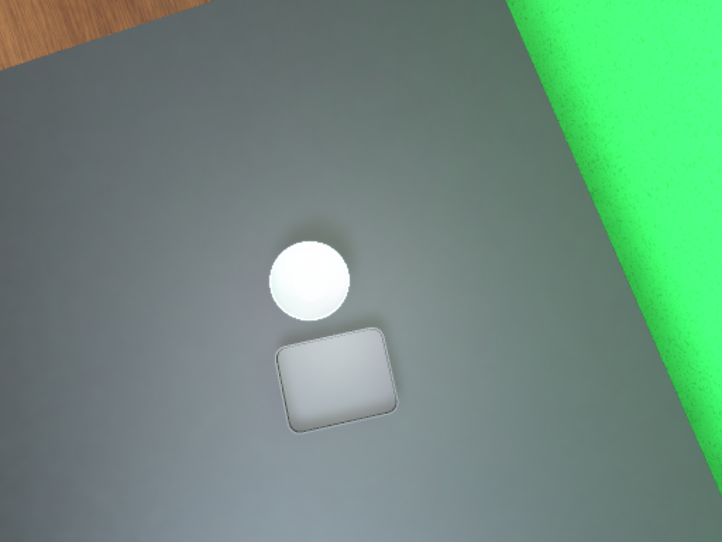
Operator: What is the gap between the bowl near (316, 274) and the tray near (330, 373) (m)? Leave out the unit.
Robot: 0.024
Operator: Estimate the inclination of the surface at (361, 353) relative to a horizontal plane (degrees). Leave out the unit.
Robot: 0
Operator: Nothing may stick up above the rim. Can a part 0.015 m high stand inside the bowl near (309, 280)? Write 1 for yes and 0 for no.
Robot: 1
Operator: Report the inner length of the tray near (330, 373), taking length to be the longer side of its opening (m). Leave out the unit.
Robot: 0.134
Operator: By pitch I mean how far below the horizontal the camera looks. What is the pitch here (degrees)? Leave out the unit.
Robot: 82
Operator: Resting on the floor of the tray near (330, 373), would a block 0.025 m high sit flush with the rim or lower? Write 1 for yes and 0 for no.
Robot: 0
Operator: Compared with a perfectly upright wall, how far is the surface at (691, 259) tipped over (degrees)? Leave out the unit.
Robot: 0
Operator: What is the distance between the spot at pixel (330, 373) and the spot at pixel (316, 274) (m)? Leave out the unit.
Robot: 0.126
